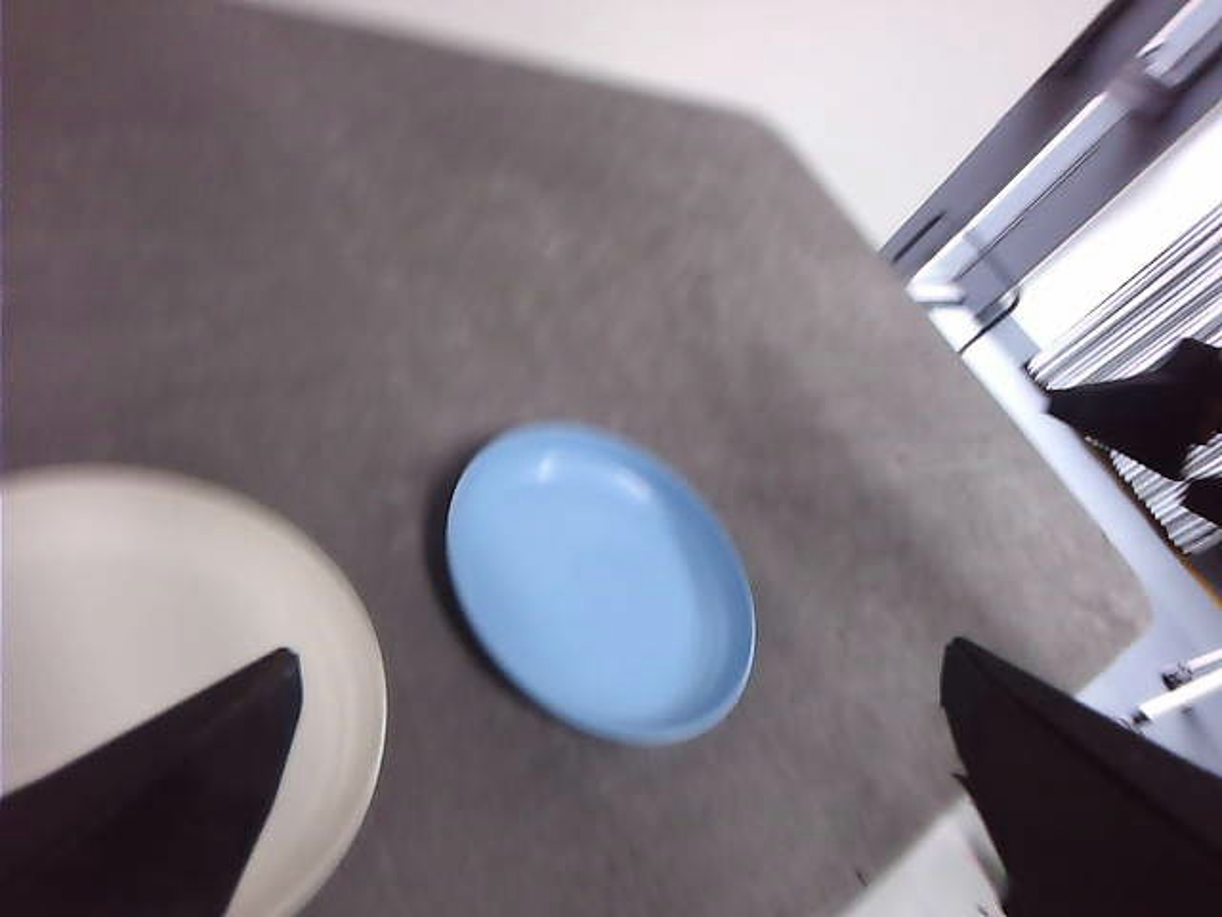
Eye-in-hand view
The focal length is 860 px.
The true width of the blue plate located at 602,579 is 199 mm.
In this photo, of the blue plate located at 602,579 and the white plate located at 136,652, the more distant one is the blue plate.
